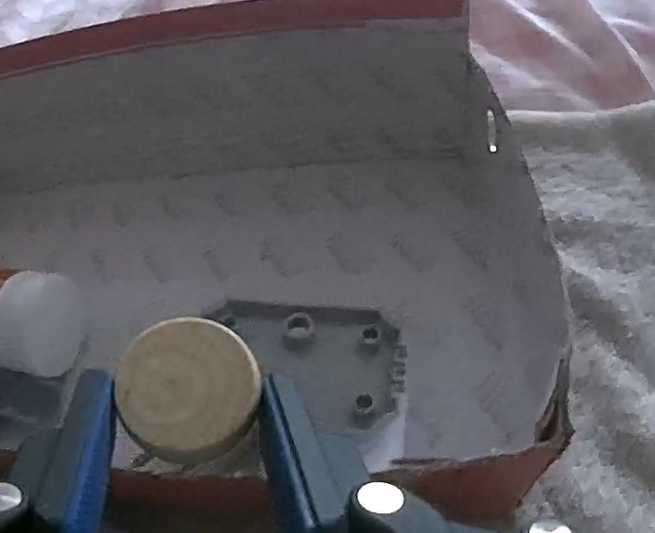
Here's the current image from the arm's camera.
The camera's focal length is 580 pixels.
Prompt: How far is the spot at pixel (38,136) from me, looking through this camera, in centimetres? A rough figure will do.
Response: About 26 cm.

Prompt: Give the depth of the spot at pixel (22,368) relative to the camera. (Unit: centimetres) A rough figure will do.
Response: About 19 cm.

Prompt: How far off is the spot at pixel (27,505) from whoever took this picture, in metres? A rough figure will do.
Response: About 0.07 m.

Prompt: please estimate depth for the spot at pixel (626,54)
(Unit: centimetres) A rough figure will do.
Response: About 30 cm.

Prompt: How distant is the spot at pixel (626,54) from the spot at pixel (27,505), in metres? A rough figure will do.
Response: About 0.36 m.

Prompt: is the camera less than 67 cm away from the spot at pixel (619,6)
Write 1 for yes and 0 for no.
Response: 1

